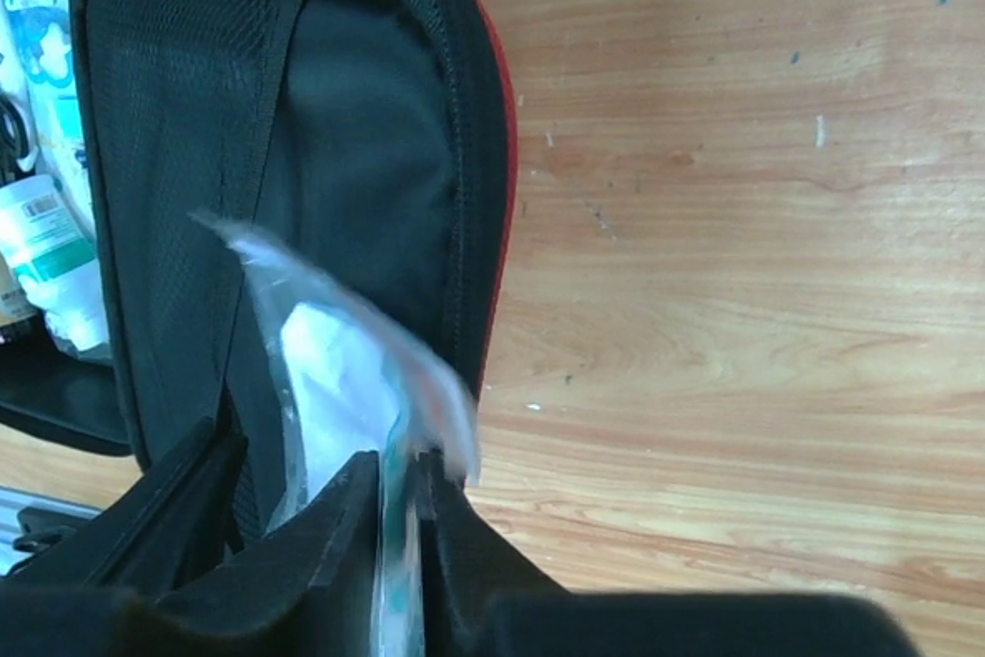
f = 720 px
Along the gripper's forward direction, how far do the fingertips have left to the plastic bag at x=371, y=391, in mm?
16 mm
